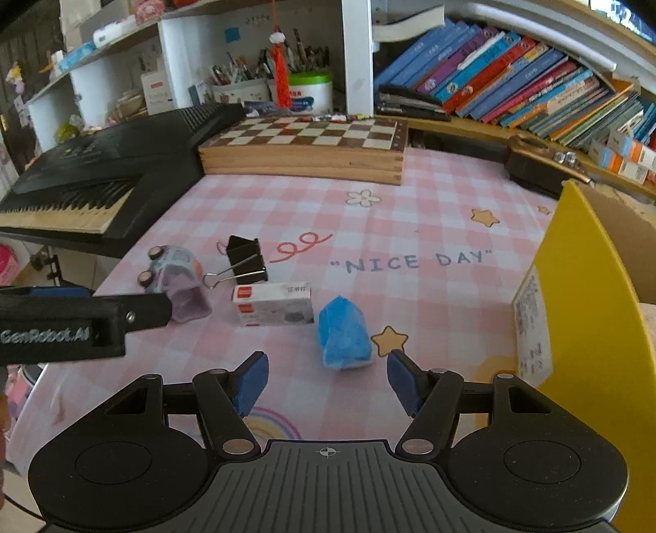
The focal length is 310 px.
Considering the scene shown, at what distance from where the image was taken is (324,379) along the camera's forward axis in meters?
0.189

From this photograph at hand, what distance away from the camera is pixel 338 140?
34.9 centimetres

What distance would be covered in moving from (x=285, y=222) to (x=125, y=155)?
1.291 ft

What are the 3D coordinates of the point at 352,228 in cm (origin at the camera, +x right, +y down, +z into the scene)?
(2.2, -5.4, 29.6)

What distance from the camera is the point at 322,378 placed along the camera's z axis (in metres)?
0.190

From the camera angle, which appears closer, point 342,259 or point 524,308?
point 524,308

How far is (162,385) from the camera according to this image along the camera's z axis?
7.8 cm

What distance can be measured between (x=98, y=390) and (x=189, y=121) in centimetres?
47.1

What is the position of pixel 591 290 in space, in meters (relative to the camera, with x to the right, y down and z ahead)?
(0.123, 0.003, 0.105)

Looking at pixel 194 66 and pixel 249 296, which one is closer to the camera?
pixel 249 296

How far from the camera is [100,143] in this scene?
500 millimetres

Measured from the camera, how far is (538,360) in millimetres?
147

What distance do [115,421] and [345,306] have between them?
0.488ft

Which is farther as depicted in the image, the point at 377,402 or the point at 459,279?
the point at 459,279

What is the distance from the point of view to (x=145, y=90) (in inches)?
21.66

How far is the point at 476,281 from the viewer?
0.794ft

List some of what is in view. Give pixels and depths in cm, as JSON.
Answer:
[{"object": "black Yamaha keyboard", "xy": [94, 172], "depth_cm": 42.6}, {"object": "white staple box", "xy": [273, 304], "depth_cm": 20.3}, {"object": "black binder clip", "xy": [245, 263], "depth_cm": 23.2}, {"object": "wooden chessboard", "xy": [308, 148], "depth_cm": 34.6}, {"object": "yellow cardboard box", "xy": [582, 312], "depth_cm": 11.0}, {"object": "blue packet", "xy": [345, 334], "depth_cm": 18.0}]

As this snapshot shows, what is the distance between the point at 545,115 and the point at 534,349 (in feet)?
1.635
